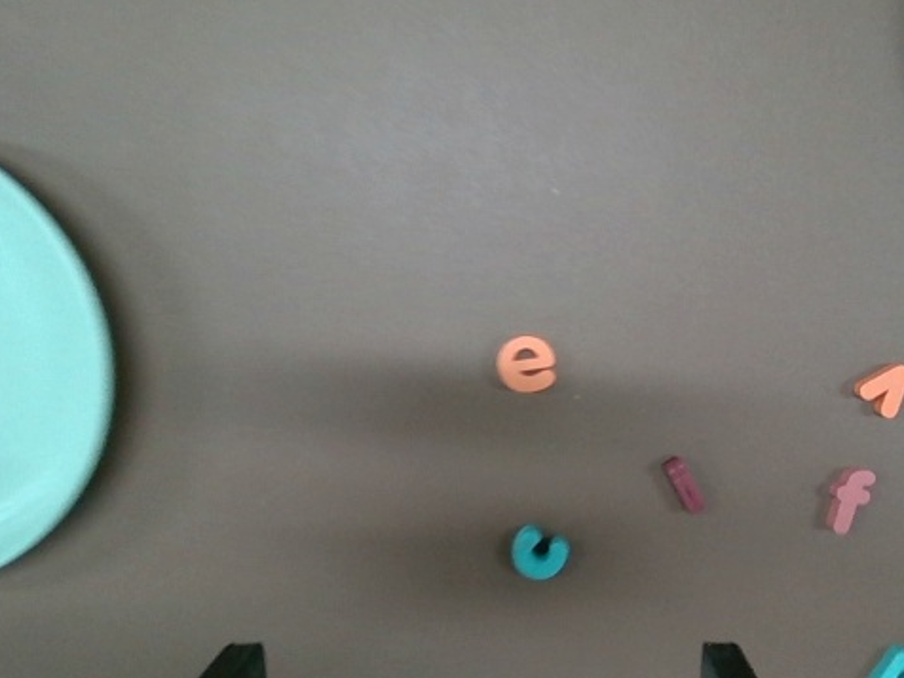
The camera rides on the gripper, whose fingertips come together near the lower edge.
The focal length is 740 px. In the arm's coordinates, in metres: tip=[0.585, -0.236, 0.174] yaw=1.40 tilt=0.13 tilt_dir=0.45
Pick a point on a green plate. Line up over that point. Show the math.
Green plate: at (14, 329)
Spot straight below the gripper: (480, 442)
Offset right in the picture ≈ -0.194 m
Offset up in the picture ≈ 0.060 m
Picture right, in the arm's axes = (cos(yaw), sin(yaw)) = (cos(1.40), sin(1.40)) = (0.170, 0.985)
Picture up, in the arm's axes = (-sin(yaw), cos(yaw)) = (-0.985, 0.170)
Move = offset right × picture right + offset up × picture up = -0.194 × (0.170, 0.985) + 0.060 × (-0.985, 0.170) = (-0.092, -0.181) m
New position = tip + move = (0.585, -0.236) + (-0.092, -0.181) = (0.493, -0.417) m
Distance to move = √((-0.092)² + (-0.181)²) = 0.203 m
Lined up before moving (within 0.02 m)? 0.203 ≥ 0.02, so no
